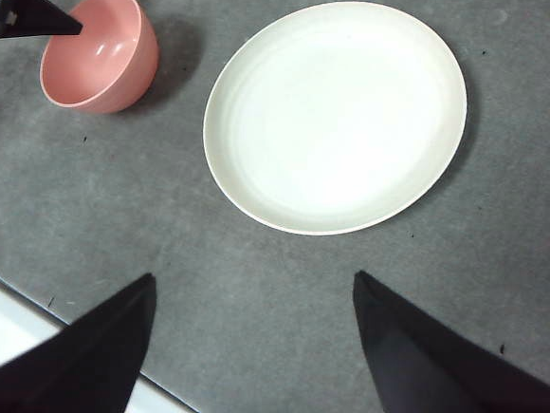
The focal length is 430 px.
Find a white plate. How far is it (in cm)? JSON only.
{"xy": [336, 113], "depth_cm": 35.0}
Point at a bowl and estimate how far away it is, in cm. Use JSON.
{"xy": [98, 70], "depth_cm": 44.3}
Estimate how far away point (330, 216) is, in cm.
31.5
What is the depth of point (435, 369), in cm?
7.7
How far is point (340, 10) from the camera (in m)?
0.365
